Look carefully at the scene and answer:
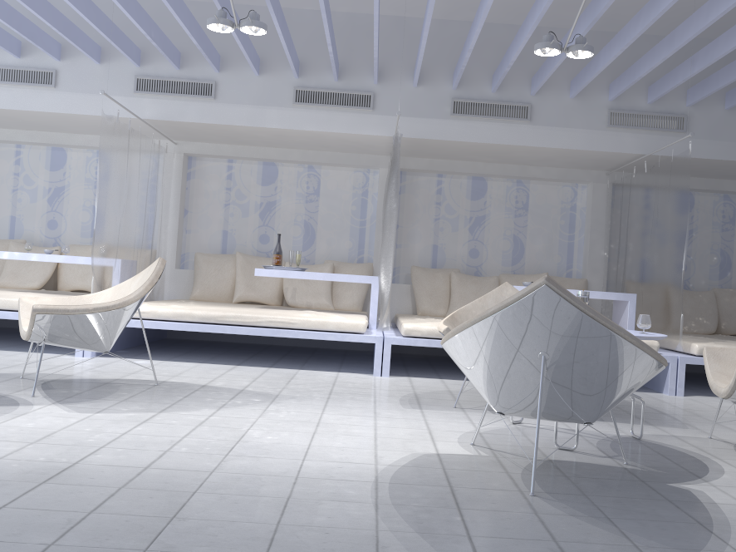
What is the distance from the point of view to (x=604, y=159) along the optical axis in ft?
22.5

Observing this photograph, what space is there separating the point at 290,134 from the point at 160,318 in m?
2.20

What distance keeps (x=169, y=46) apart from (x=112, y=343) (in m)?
3.12

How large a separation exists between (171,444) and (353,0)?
4523 millimetres

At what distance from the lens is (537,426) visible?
2.58 metres

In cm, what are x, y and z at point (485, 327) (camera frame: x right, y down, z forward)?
(44, 19, 271)

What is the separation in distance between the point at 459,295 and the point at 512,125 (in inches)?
69.1

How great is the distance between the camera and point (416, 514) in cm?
223

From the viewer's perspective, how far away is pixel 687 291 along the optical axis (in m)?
7.40

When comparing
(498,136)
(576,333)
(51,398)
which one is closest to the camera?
(576,333)

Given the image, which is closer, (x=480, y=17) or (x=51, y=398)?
(x=51, y=398)

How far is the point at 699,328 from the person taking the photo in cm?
719

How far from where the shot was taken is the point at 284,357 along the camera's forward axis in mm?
6421

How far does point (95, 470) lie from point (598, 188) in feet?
20.3

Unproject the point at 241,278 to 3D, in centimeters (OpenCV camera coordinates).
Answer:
(-125, 3, 732)

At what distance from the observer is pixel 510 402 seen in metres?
2.82

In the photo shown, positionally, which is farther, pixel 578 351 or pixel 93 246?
pixel 93 246

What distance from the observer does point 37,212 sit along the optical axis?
25.4 feet

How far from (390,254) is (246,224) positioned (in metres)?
2.59

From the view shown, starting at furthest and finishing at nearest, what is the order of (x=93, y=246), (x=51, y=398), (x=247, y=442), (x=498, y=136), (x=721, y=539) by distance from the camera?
(x=498, y=136) → (x=93, y=246) → (x=51, y=398) → (x=247, y=442) → (x=721, y=539)

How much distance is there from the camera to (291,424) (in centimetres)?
349

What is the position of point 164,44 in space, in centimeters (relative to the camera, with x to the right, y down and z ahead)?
(-166, -189, 604)

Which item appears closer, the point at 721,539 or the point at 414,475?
the point at 721,539
